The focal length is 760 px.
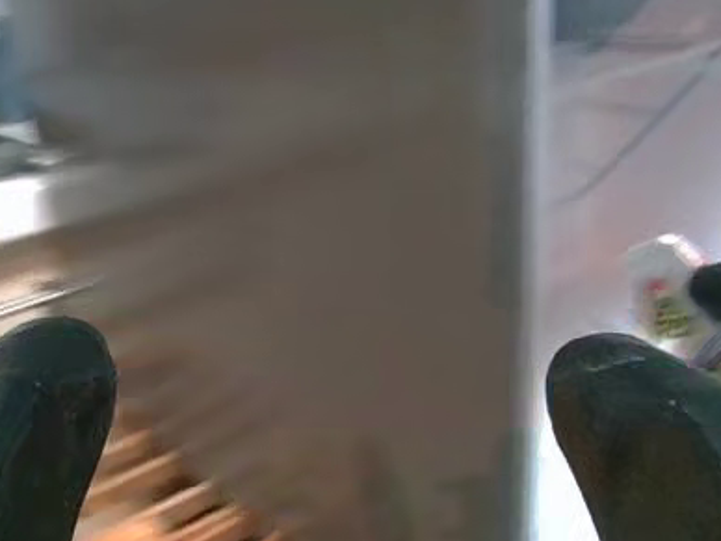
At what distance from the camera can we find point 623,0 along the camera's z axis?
559 millimetres

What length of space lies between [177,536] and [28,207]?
0.273m

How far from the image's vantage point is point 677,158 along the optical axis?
1.873ft

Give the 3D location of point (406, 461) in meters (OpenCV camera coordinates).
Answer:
(0.018, 0.077, 0.306)

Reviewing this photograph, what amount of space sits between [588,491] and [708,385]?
0.022m

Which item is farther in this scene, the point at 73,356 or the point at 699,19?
the point at 699,19

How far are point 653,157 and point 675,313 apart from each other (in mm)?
288

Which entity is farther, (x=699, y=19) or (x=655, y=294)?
(x=699, y=19)

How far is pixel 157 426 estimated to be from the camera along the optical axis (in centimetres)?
50.8

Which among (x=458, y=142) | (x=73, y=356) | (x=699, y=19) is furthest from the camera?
(x=699, y=19)

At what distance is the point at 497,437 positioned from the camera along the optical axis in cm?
26.4

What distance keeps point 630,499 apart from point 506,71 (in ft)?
0.515

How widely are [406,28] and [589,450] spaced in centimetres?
17.5

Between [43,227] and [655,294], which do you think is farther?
[43,227]

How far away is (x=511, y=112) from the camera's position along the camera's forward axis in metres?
0.223

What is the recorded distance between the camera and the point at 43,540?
73 millimetres

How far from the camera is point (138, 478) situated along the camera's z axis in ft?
1.594

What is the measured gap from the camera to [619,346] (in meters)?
0.098

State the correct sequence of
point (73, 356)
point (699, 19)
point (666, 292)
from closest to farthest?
point (73, 356), point (666, 292), point (699, 19)

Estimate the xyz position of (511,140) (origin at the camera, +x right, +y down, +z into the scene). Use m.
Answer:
(0.044, -0.038, 0.227)

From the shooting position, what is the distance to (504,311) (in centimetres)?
24.7

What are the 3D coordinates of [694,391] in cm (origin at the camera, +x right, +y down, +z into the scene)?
(3.4, 1.2, 8.1)
